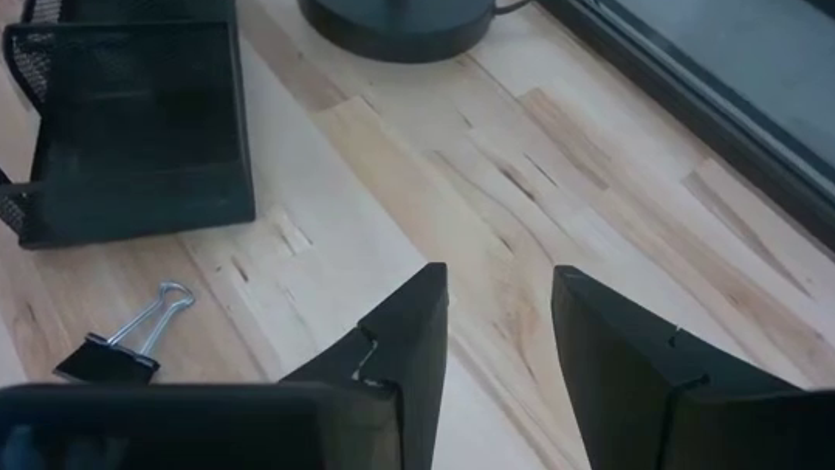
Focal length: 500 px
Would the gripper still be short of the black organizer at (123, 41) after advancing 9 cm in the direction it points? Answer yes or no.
yes
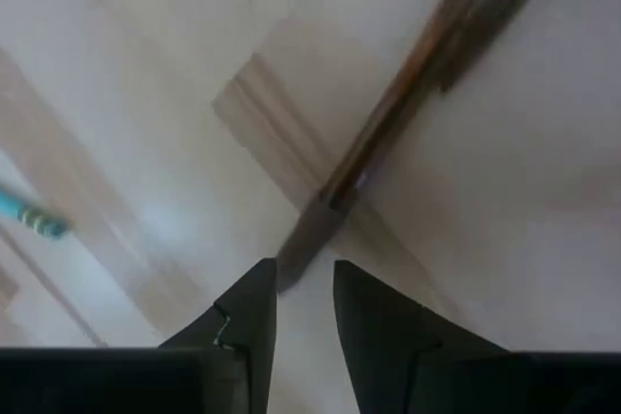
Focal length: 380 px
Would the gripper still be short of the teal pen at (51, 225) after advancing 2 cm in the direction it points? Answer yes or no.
yes
